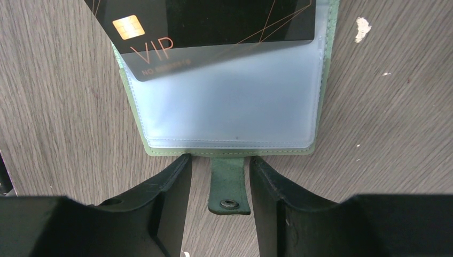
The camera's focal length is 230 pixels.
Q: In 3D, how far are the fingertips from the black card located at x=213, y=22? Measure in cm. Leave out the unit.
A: 8.3
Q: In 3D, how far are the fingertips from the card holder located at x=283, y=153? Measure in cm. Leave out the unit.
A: 4.1
